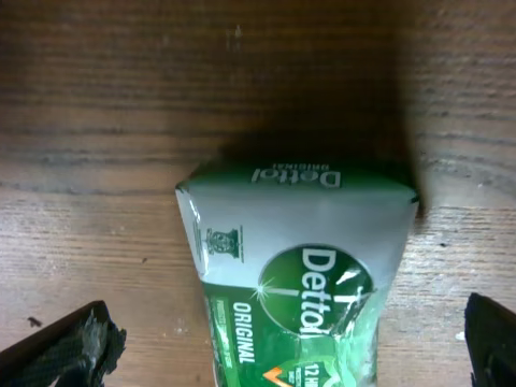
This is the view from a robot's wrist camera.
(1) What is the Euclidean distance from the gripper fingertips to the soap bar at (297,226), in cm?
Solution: Roughly 3.3 cm
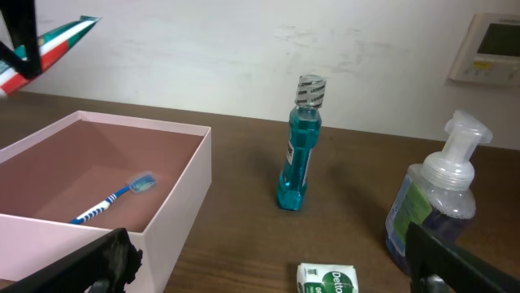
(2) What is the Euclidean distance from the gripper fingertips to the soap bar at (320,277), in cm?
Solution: Roughly 17.9 cm
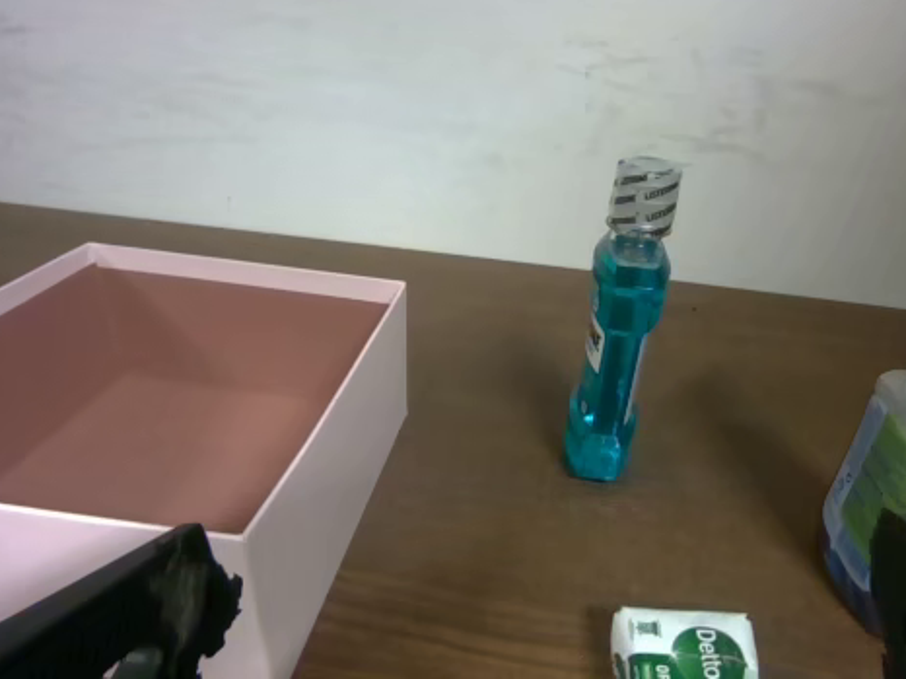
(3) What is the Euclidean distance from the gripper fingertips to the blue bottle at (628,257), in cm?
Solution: Roughly 22.2 cm
